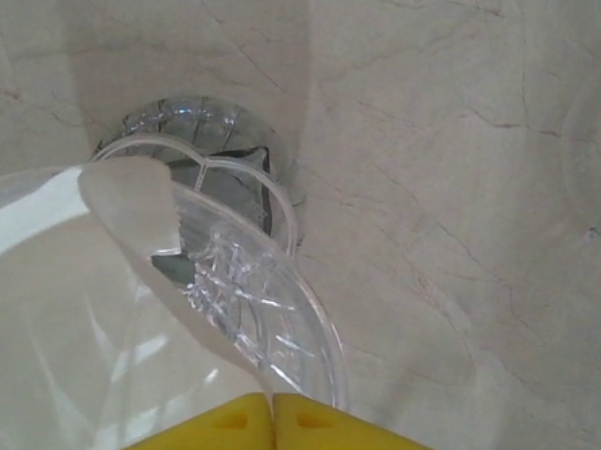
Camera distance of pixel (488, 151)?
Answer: 10.8 inches
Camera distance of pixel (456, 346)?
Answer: 12.1 inches
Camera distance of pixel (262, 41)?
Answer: 9.9 inches
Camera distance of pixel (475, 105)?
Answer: 10.5 inches
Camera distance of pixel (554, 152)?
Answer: 10.9 inches
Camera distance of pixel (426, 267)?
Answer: 11.5 inches
